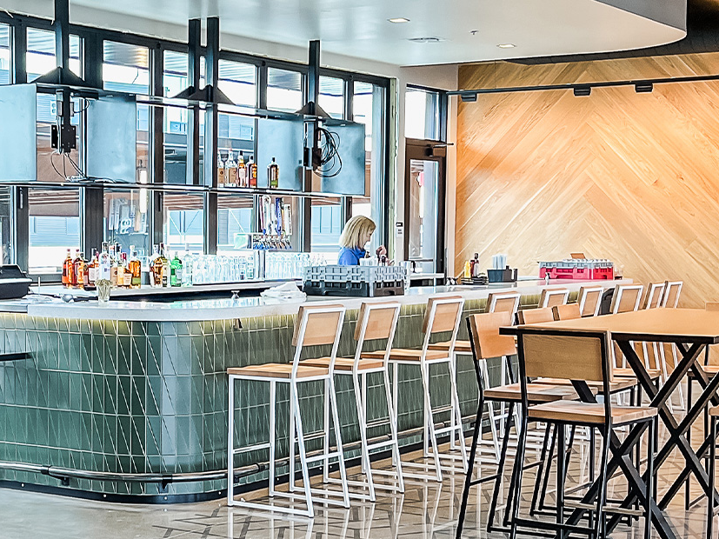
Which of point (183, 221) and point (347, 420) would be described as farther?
point (183, 221)

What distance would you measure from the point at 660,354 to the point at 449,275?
362 cm

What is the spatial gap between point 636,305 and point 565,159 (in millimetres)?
3924

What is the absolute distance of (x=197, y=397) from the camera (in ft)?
20.6

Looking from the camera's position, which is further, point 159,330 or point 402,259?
point 402,259

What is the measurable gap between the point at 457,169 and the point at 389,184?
1.21m

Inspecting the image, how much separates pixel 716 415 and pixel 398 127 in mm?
6901

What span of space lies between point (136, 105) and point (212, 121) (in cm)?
160

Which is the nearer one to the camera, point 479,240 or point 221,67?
point 221,67

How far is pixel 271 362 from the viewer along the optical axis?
6820mm

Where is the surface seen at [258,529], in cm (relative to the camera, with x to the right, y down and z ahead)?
(-42, 107, 571)

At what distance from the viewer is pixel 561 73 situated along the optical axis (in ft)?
40.5

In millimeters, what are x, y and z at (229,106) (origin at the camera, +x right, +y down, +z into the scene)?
(-805, -1006, 8541)

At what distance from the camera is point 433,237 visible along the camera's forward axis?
12668 millimetres

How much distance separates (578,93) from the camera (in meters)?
11.2

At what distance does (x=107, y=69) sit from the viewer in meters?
8.92

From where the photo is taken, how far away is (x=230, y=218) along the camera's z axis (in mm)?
10315

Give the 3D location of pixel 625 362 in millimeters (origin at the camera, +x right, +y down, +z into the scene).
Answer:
(1513, 534, 8093)

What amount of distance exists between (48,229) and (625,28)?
4.01 meters

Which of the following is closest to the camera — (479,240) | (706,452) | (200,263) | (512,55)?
(706,452)

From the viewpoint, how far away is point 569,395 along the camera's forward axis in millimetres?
5932

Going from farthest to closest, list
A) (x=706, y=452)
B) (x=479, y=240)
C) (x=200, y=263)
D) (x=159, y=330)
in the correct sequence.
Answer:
1. (x=479, y=240)
2. (x=200, y=263)
3. (x=706, y=452)
4. (x=159, y=330)

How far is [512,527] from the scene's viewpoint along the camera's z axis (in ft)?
17.5
